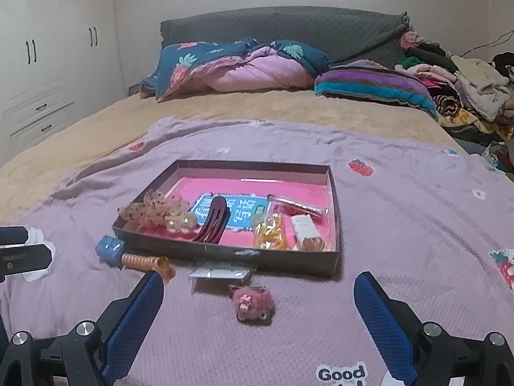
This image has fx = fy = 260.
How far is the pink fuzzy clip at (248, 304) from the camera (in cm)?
26.0
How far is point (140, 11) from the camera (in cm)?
199.4
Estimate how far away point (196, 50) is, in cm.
128.6
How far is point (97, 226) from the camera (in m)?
0.386
